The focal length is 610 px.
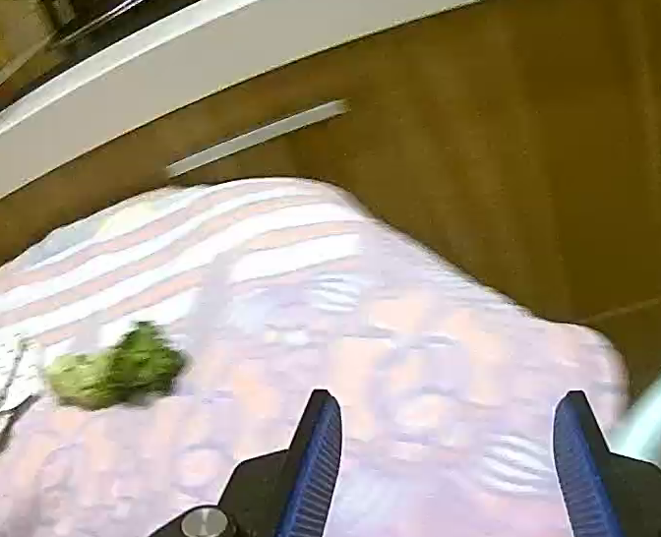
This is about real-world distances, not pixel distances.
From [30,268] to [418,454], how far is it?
37.2cm

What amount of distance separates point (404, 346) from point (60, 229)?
1.183 ft

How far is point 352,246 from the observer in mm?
311

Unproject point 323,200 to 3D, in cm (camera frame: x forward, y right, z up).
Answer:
(35.5, -0.5, 4.0)

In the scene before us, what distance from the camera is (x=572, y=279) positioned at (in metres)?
0.518

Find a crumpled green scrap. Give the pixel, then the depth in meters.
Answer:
(115,379), 0.288 meters

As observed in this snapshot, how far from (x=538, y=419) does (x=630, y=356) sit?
0.448m

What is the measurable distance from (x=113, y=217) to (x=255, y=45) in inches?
6.92

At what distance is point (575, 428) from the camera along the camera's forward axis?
0.319 feet

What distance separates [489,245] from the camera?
497mm

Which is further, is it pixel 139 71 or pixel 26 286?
pixel 26 286

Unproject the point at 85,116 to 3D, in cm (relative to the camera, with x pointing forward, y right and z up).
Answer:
(41.6, -18.6, 11.0)

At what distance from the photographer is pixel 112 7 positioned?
612 millimetres

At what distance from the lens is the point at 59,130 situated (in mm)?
424

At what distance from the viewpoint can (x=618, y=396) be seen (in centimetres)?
24.2

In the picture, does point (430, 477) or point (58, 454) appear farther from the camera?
point (58, 454)

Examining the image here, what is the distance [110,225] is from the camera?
44.8 centimetres
